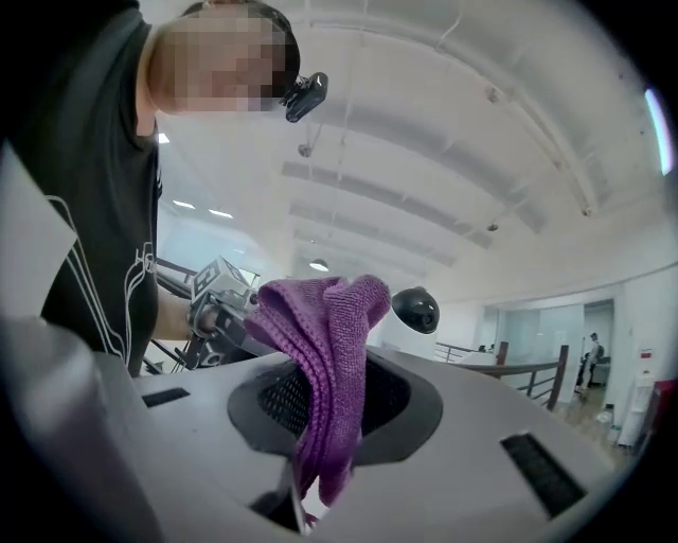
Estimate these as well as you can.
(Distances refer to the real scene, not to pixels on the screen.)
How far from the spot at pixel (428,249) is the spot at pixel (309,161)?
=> 425.8 centimeters.
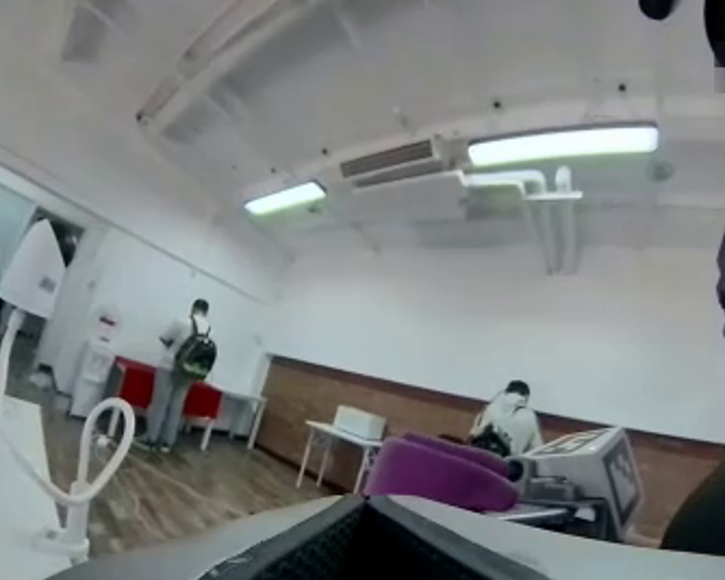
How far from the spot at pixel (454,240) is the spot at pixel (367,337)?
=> 175.9 centimeters.
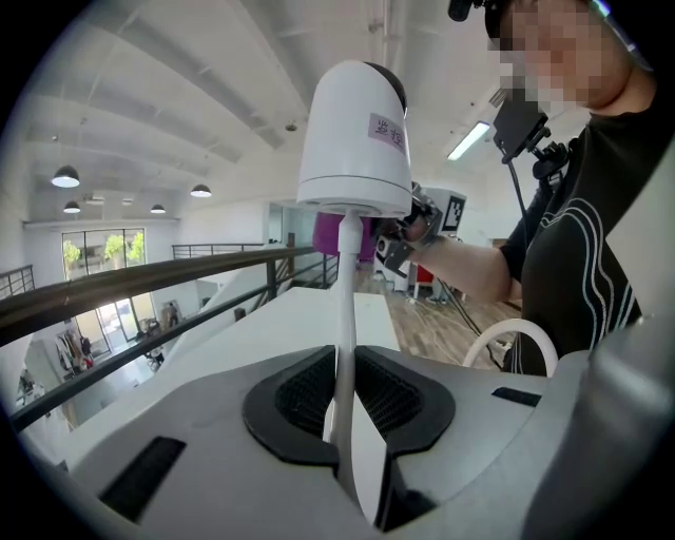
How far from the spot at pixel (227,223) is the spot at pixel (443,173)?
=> 756.4 centimeters.
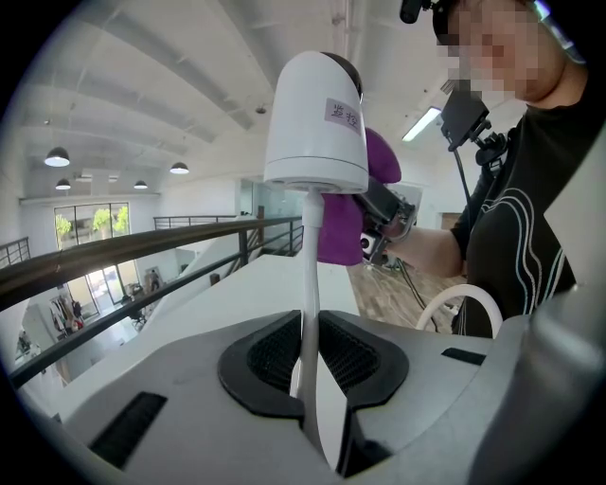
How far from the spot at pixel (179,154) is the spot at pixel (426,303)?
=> 893.3 centimeters.
